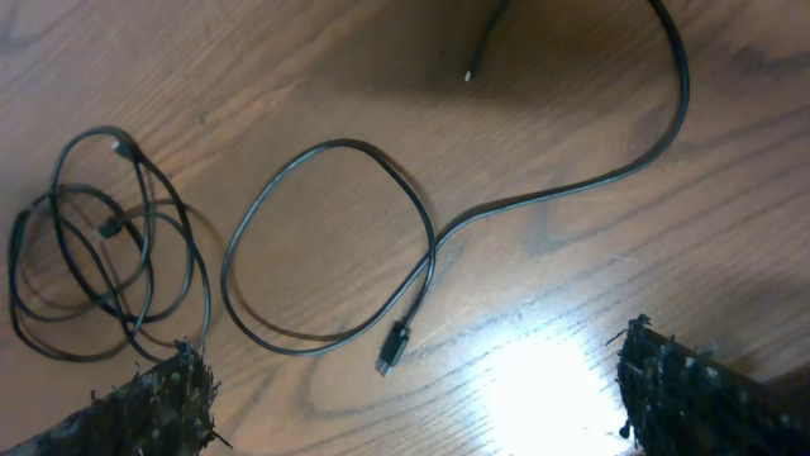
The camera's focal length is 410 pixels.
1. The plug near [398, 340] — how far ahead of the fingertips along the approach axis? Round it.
Projected onto the approach axis, the distance from the fingertips to the plug near [398, 340] comes to 18 centimeters.
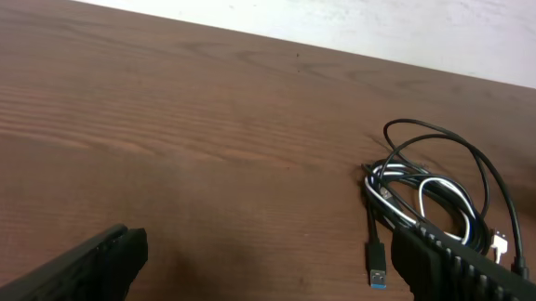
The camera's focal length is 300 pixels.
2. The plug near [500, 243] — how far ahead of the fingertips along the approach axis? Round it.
Projected onto the approach axis, the distance from the fingertips to the plug near [500, 243] comes to 16 centimeters.
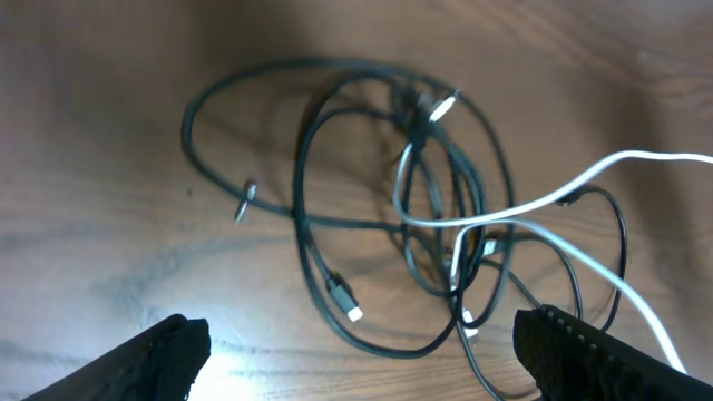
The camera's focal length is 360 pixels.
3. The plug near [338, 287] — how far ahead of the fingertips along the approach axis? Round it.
Projected onto the approach axis, the distance from the fingertips to the plug near [338, 287] comes to 11 centimeters.
